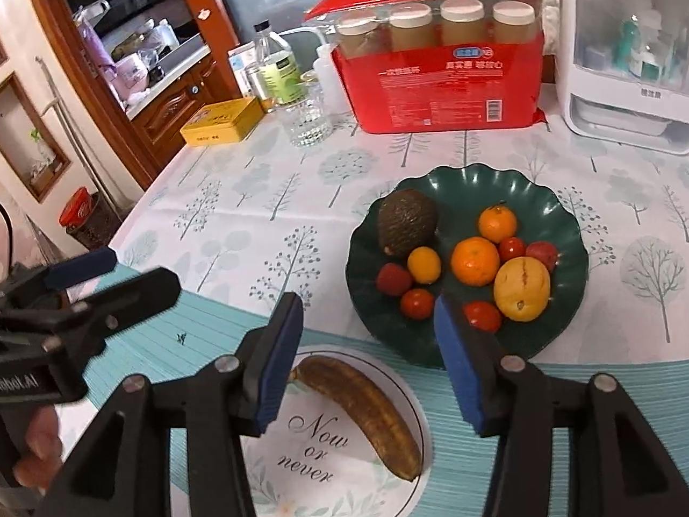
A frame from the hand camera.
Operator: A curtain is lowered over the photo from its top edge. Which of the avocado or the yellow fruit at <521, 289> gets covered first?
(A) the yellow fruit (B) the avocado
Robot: (B) the avocado
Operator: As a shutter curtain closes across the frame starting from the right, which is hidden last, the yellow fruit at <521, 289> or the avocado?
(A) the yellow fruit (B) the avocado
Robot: (B) the avocado
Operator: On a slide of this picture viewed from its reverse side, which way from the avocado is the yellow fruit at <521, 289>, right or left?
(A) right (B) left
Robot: (B) left
